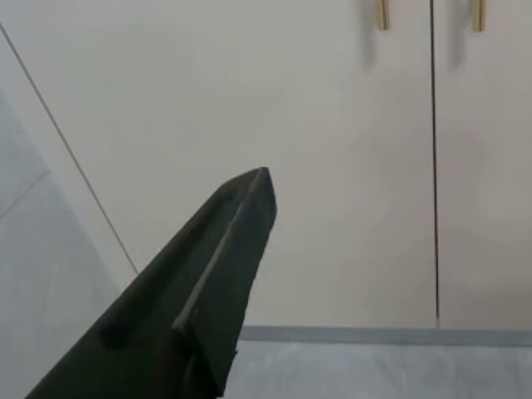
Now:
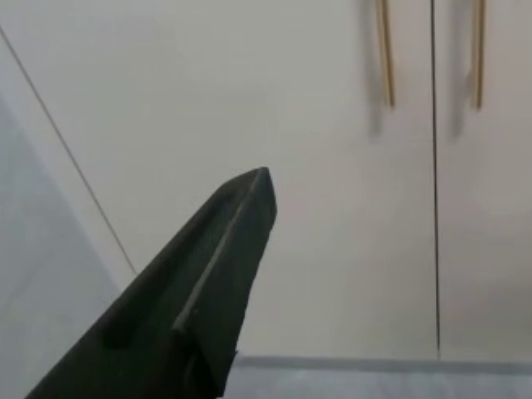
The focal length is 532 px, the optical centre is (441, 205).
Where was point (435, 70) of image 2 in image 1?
out of view
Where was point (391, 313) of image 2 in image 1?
[388, 277]
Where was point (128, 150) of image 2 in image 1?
[103, 90]
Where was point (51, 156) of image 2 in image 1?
[20, 98]
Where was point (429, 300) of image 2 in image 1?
[427, 262]
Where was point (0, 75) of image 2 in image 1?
out of view
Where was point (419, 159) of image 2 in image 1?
[416, 99]
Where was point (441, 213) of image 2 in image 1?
[440, 162]
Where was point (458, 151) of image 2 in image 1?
[458, 89]
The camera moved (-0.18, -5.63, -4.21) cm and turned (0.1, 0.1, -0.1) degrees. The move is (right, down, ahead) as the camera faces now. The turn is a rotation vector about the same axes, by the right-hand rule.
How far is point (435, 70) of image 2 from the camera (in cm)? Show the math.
In image 1: out of view, so can't triangulate
Estimated depth ~ 50.9 cm
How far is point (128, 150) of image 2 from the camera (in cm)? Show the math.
In image 1: (103, 90)
Lens distortion: too large to triangulate
Estimated depth ~ 57.4 cm
